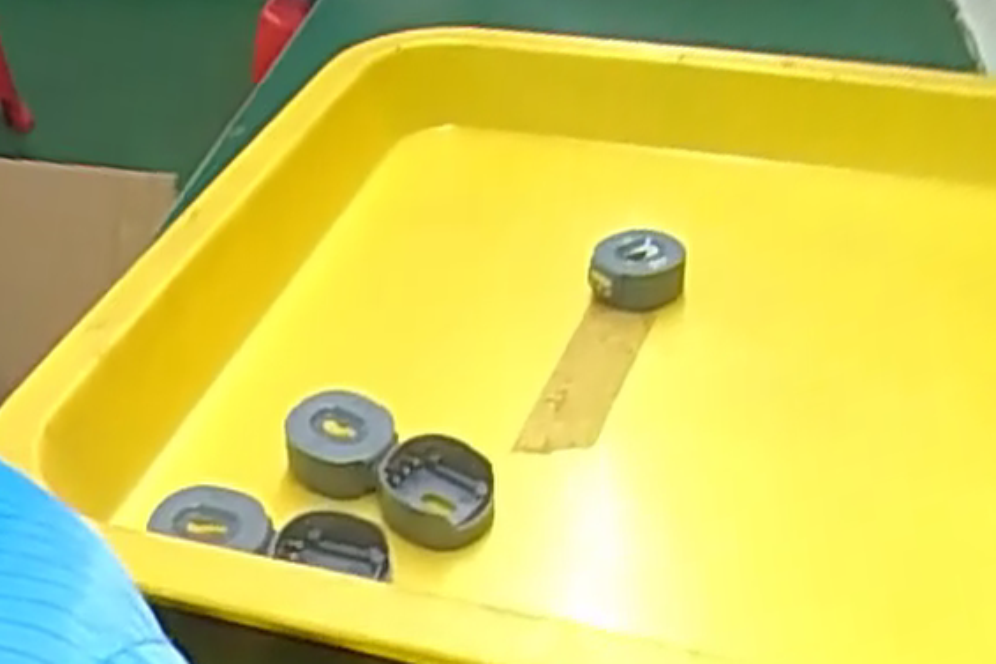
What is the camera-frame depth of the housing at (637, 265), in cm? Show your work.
Edge pixels: (588, 270), (685, 270)
True size parallel to the image plane ~ 2.9 cm
Size in pixels = 685 - 588 = 97 px
Focal length ~ 1330 px
Distance from the camera = focal length * true size / size in pixels = 1330 * 2.9 / 97 = 39.8 cm
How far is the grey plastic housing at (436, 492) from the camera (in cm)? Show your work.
Edge pixels: (436, 434), (436, 550)
True size parallel to the image plane ~ 2.8 cm
Size in pixels = 550 - 434 = 116 px
Distance from the camera = focal length * true size / size in pixels = 1330 * 2.8 / 116 = 32.1 cm
